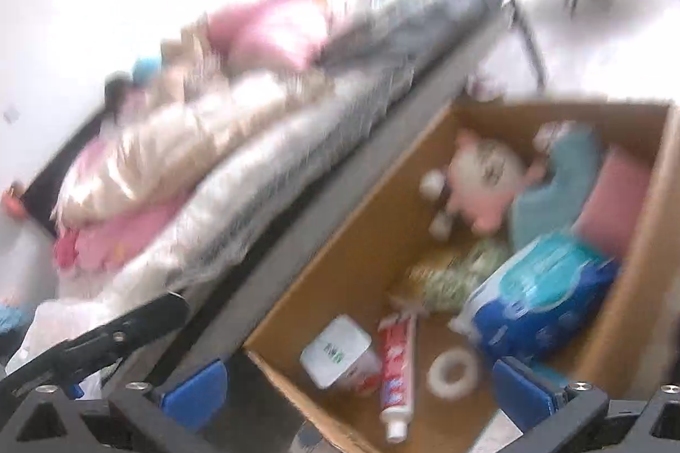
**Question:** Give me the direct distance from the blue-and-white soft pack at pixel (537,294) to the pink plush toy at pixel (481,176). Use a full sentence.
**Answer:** The pink plush toy at pixel (481,176) lies at a distance from the blue-and-white soft pack at pixel (537,294) of about 16.2 cm.

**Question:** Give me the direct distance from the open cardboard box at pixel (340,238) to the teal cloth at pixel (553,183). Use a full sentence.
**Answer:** The teal cloth at pixel (553,183) lies at a distance from the open cardboard box at pixel (340,238) of about 22.1 cm.

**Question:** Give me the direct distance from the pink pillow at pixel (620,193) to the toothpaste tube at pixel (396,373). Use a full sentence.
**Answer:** The toothpaste tube at pixel (396,373) lies at a distance from the pink pillow at pixel (620,193) of about 26.0 cm.

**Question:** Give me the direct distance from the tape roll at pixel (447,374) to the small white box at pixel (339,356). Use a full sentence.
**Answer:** The small white box at pixel (339,356) lies at a distance from the tape roll at pixel (447,374) of about 10.1 cm.

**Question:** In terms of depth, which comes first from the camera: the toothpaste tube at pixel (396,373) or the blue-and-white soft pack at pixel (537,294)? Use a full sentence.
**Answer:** Of the toothpaste tube at pixel (396,373) and the blue-and-white soft pack at pixel (537,294), the shallower in depth is the blue-and-white soft pack.

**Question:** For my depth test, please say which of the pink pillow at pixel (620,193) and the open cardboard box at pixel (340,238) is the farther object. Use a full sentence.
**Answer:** Of the pink pillow at pixel (620,193) and the open cardboard box at pixel (340,238), the more distant from the viewpoint is the open cardboard box.

